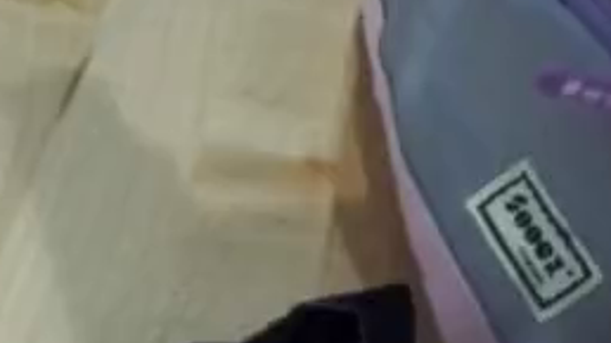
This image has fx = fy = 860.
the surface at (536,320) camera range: 8.3 inches.
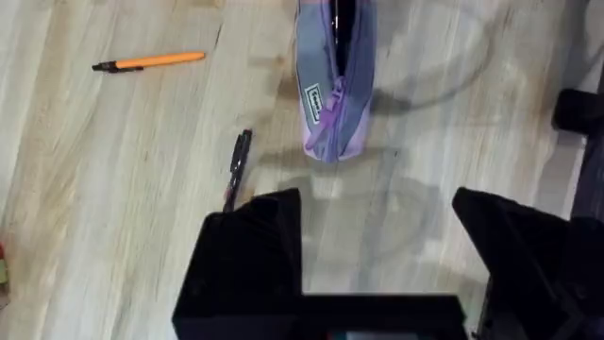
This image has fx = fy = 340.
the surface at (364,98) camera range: 14.2 inches.
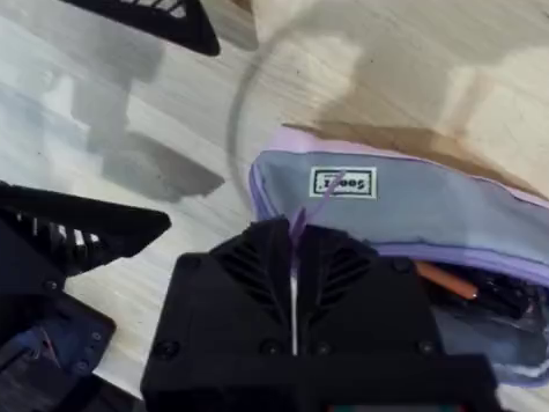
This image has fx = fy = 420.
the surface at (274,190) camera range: 9.7 inches.
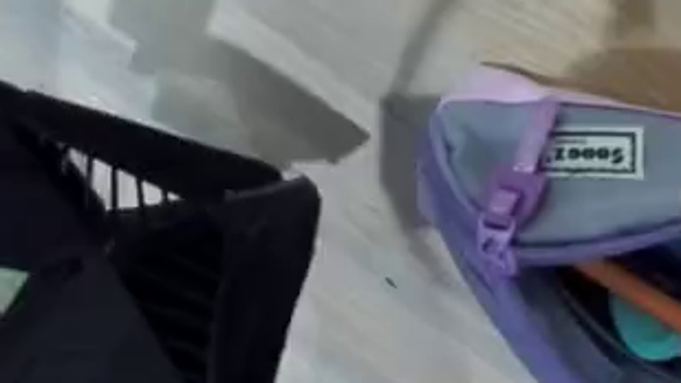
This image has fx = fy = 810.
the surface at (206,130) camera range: 14.6 inches.
